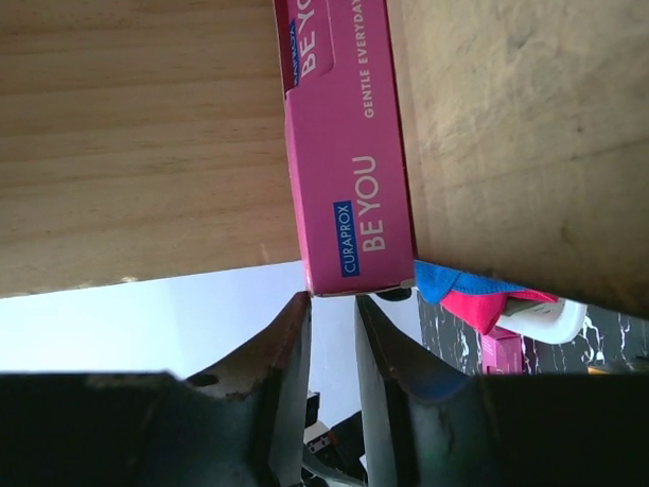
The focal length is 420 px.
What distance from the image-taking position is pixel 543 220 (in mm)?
60

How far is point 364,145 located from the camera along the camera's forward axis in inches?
4.73

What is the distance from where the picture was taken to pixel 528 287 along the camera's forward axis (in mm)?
67

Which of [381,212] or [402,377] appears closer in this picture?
[402,377]

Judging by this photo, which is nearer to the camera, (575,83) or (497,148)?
(575,83)

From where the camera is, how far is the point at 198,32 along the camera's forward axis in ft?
0.553

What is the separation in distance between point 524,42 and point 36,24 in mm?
185

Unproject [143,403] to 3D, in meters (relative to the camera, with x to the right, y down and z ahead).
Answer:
(-0.014, 0.013, 0.033)

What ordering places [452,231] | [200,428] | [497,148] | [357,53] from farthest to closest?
[357,53]
[452,231]
[497,148]
[200,428]

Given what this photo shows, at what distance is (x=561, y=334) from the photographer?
0.763 feet

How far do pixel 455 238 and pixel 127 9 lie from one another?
0.160 m

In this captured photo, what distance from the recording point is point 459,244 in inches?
3.61

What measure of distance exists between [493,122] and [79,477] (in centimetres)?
7.2

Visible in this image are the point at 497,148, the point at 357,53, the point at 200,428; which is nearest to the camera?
the point at 200,428

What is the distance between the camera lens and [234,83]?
0.558 feet

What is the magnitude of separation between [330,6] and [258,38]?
6.1 centimetres

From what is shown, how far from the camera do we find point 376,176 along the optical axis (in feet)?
0.396

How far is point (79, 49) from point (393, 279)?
0.502 feet

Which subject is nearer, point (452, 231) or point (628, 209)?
point (628, 209)

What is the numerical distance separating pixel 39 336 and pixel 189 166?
0.945 m

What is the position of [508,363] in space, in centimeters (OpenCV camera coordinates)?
(21.8, 14.2, 48.4)

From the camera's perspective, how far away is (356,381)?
3.126 ft

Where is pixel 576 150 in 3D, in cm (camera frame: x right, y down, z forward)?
(3.2, -1.2, 5.1)
